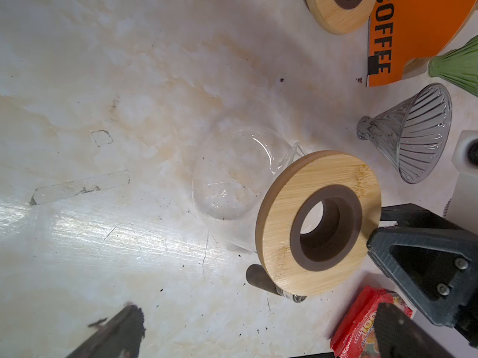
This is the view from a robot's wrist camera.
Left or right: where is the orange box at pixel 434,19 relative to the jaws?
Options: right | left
right
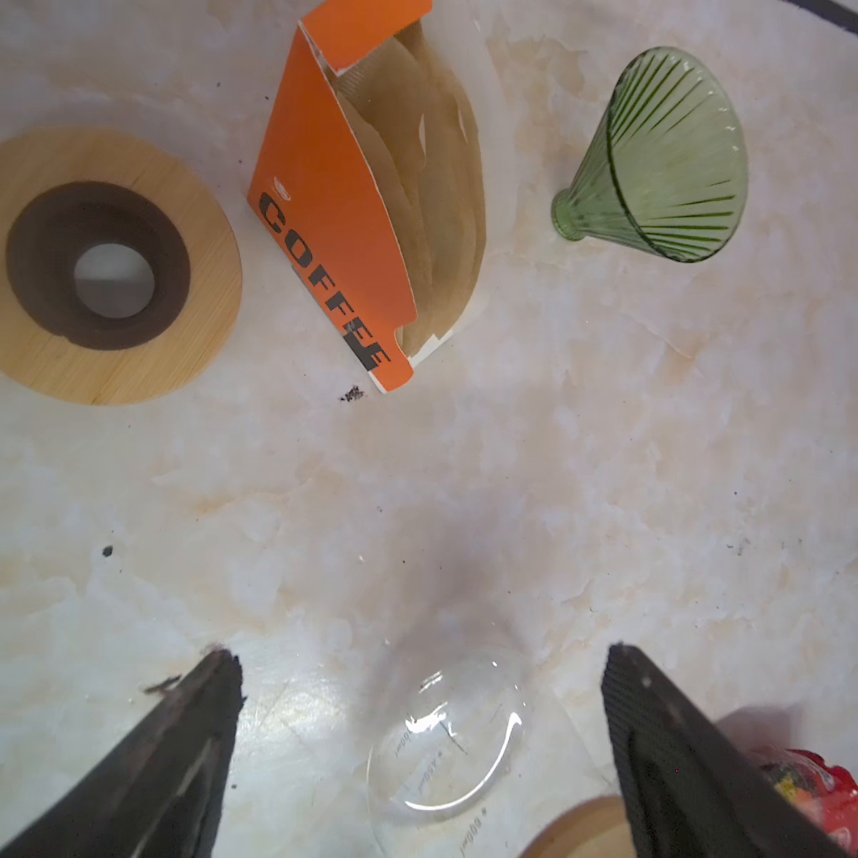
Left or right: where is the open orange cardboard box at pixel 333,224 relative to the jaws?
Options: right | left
left
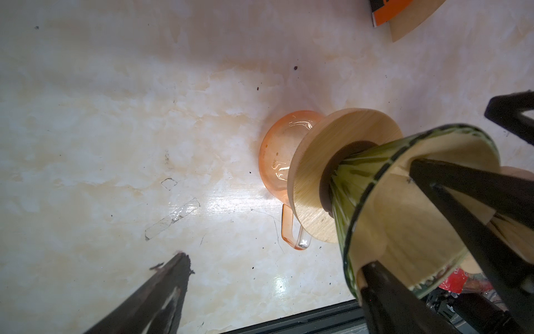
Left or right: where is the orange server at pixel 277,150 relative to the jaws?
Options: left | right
right
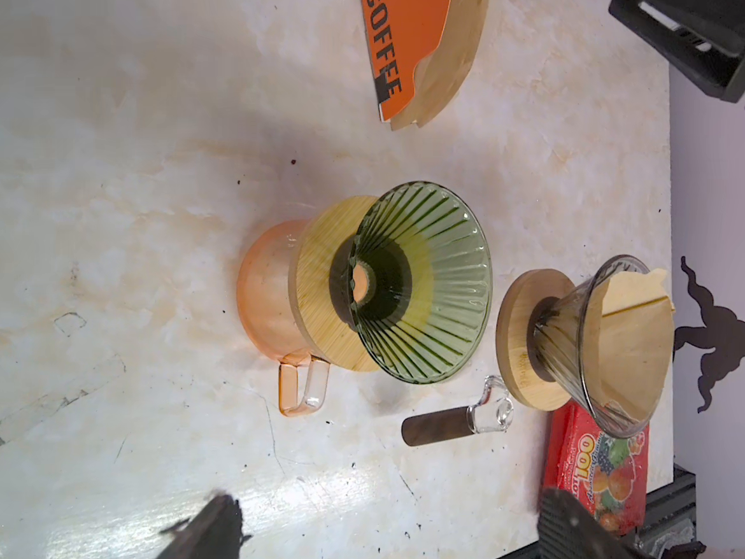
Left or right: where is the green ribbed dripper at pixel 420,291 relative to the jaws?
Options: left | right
right
